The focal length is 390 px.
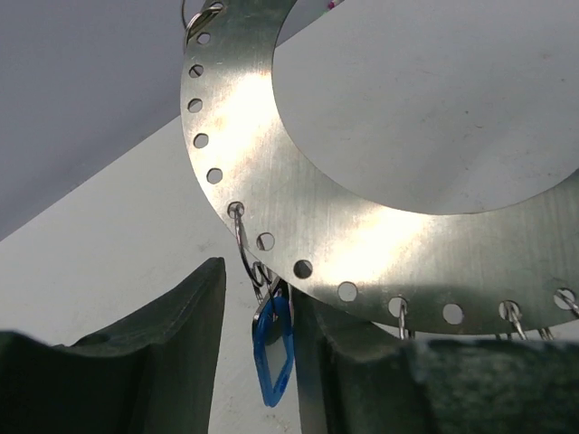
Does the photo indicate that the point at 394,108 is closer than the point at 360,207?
No

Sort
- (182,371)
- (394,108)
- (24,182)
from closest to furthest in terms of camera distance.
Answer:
(182,371)
(394,108)
(24,182)

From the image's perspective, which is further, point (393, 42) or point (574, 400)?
point (393, 42)

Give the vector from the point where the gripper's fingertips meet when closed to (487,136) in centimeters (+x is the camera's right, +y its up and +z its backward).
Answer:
(21.7, 10.3, -26.6)

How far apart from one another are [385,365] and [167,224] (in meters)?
0.441

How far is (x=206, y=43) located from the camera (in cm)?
11.7

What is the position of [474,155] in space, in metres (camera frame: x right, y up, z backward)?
(0.185, 0.061, -0.400)

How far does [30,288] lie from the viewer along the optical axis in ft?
1.422

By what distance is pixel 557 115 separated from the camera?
41.0 cm

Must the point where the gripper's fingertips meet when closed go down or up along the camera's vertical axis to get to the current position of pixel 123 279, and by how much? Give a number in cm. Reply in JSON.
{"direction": "down", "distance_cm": 4.8}

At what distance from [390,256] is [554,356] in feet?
0.204

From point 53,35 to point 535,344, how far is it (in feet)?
2.004

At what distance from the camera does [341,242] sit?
0.330 feet

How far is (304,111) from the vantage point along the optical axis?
531 mm

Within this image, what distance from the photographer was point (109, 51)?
0.544 m

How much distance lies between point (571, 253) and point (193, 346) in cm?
8.4

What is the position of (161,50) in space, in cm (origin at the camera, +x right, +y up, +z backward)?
(-19.7, 25.6, -59.2)

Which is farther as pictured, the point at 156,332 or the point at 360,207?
the point at 360,207

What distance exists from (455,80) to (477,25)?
0.454ft

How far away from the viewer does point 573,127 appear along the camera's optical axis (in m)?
0.394

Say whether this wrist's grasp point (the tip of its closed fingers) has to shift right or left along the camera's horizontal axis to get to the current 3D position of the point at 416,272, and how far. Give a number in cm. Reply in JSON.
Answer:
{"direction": "right", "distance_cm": 4.1}

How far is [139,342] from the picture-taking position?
70 millimetres

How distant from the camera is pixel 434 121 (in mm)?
451

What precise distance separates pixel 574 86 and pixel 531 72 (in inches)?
1.94

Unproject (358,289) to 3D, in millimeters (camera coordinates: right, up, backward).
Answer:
(16, -17, -94)

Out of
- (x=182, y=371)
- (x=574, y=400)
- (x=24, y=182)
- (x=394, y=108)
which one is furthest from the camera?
(x=24, y=182)

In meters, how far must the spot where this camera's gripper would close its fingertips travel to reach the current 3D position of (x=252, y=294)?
0.214
